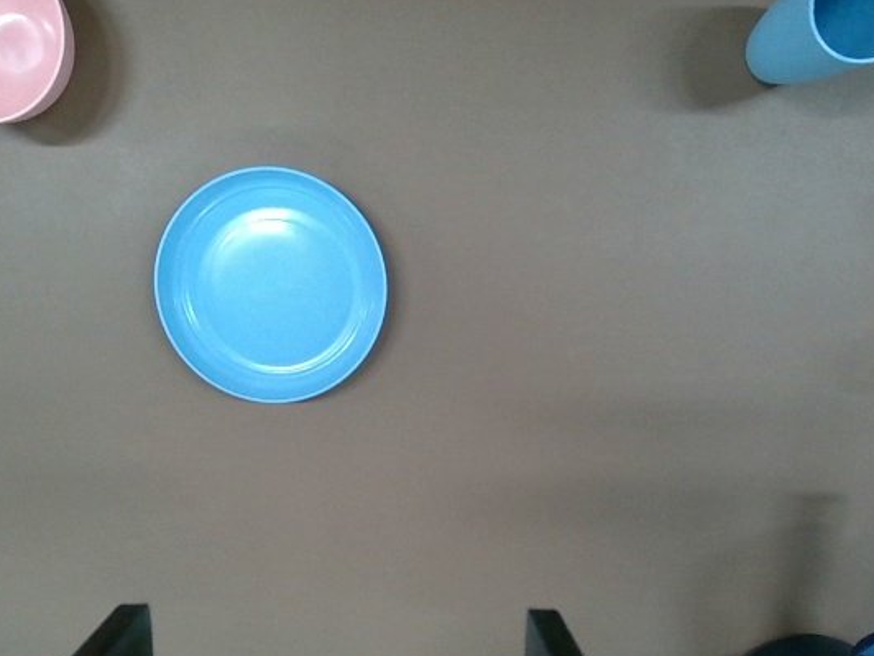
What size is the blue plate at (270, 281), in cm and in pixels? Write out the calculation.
Actual span ≈ 20.1 cm
Edge pixels: (271, 166), (271, 403)
Span in pixels = 403 - 166 = 237 px
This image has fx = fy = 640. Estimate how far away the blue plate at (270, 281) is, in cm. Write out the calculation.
Distance = focal length · actual span / span in pixels = 640 · 20.1 / 237 = 54.3 cm
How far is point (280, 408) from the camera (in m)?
0.586
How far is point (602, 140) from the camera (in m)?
0.530
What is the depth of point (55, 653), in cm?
64.8
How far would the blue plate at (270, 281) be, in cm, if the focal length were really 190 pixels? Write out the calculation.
Distance = focal length · actual span / span in pixels = 190 · 20.1 / 237 = 16.1 cm
